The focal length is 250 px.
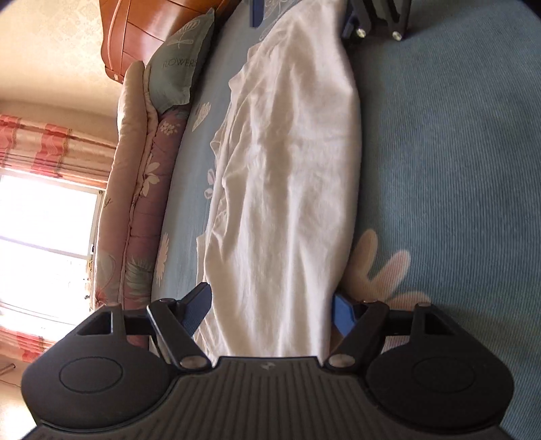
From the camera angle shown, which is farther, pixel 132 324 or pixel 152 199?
pixel 152 199

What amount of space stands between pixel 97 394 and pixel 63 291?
2779 millimetres

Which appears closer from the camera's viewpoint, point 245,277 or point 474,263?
point 474,263

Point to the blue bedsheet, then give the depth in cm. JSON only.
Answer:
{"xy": [456, 169], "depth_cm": 9.0}

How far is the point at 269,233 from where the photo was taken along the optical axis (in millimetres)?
205

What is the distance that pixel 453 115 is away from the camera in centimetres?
9.1

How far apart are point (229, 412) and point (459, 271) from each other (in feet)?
0.33

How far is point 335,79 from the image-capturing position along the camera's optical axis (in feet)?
0.53

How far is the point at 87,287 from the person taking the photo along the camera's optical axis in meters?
1.97

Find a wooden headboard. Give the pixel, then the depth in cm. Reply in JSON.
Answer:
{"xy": [152, 30], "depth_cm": 80.3}

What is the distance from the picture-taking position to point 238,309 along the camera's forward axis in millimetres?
227

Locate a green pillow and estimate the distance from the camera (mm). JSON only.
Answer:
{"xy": [179, 68], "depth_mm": 661}

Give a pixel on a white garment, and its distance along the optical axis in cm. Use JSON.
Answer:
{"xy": [287, 176], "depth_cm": 19.9}

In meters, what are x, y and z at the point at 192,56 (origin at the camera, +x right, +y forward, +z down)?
(-0.249, 0.668, -0.571)

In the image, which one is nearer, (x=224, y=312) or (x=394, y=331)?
(x=394, y=331)

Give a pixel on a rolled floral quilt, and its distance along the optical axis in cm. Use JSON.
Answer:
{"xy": [135, 210], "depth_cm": 76.6}

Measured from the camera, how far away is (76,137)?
5.757 feet

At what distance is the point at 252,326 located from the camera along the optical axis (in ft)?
0.66

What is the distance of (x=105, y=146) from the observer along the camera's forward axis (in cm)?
191.9

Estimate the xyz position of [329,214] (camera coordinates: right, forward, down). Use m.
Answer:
(0.038, 0.151, -0.009)

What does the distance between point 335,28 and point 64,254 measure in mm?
2707

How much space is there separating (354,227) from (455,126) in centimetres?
8.2
